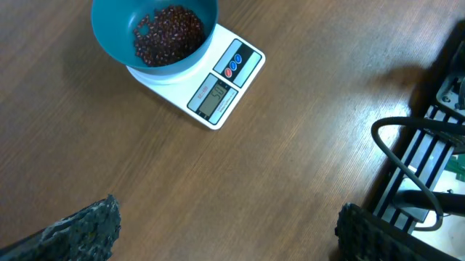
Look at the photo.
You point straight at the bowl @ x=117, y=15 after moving 6.8 inches to the left and 2.9 inches up.
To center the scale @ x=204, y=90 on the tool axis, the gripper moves 1.8 inches to the left and 1.4 inches down.
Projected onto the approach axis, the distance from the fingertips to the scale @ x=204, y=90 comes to 11.7 inches.
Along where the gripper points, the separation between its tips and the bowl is 12.4 inches.
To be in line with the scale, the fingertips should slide 1.8 inches to the left.
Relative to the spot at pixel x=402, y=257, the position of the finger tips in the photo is higher.
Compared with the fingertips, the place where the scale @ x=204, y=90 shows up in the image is higher.
